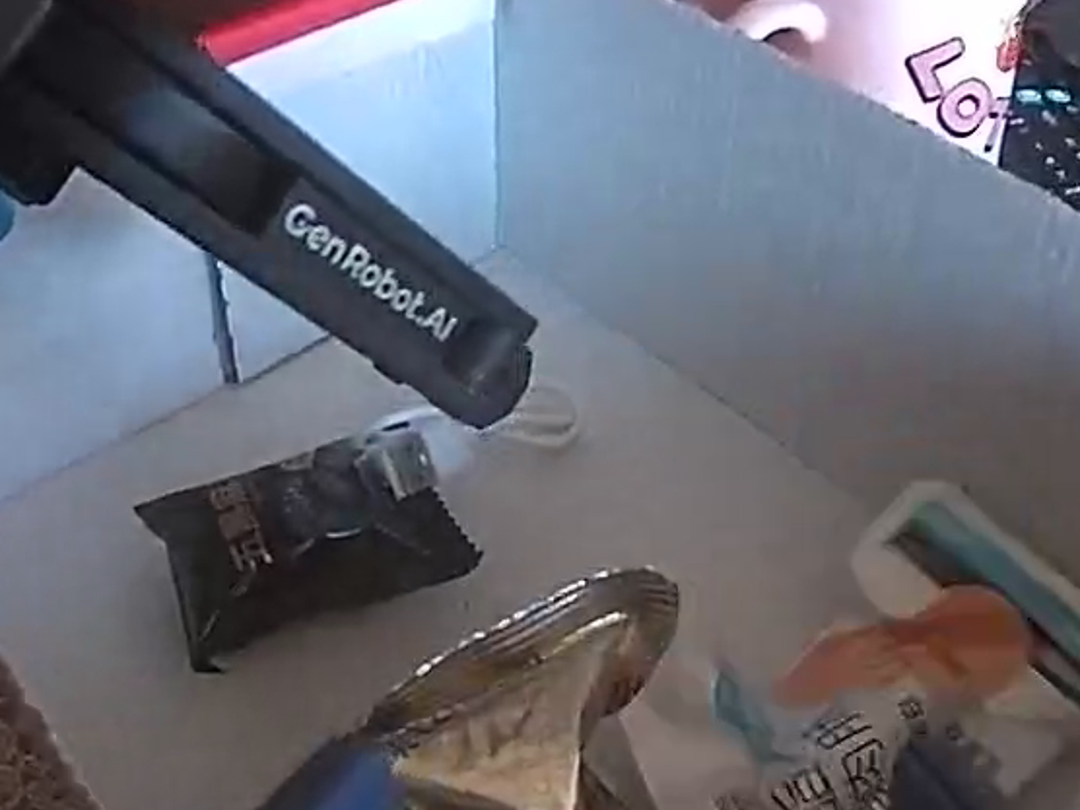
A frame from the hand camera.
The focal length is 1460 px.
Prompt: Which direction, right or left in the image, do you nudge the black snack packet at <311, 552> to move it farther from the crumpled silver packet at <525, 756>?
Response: left

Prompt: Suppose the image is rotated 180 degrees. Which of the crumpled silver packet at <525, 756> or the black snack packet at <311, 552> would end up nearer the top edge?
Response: the crumpled silver packet

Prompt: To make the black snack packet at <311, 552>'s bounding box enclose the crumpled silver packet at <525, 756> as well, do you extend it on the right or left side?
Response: right

